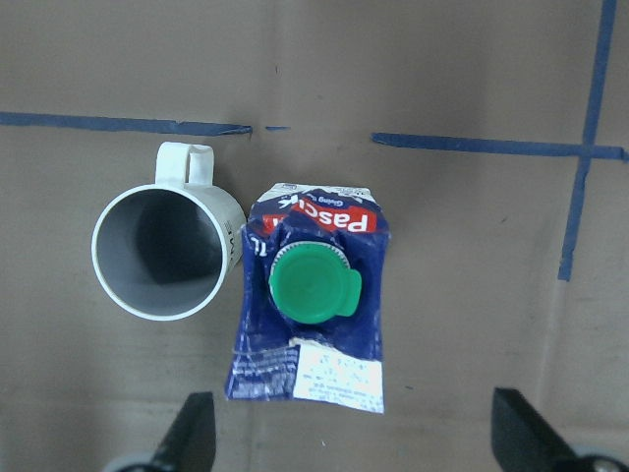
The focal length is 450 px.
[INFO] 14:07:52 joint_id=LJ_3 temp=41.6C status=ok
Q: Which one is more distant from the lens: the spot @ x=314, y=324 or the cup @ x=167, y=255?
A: The cup
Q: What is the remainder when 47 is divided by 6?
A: 5
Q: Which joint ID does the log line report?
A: LJ_3
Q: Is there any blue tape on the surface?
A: Yes, there are strips of blue tape on the surface.
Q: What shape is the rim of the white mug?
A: The rim of the mug is round.
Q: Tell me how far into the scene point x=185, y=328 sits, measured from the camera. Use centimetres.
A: 37.8 cm
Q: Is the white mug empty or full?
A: The white mug looks empty.
